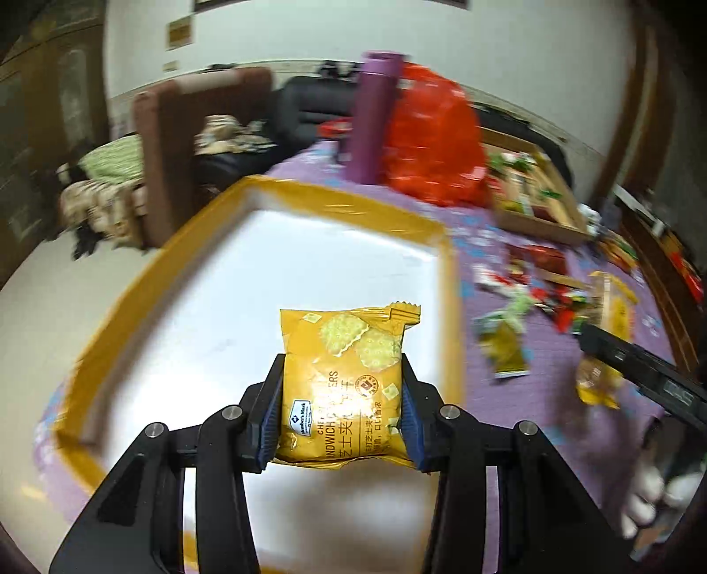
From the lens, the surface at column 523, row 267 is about 294 mm away.
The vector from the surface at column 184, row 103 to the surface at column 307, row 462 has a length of 1362 mm.
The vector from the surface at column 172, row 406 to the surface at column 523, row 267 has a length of 395 mm.
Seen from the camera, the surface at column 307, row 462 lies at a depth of 79 mm.
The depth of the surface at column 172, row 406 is 144 mm.
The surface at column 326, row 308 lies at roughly 223 mm from the camera.
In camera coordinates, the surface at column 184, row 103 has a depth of 855 mm.
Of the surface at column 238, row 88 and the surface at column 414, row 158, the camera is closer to the surface at column 414, row 158.
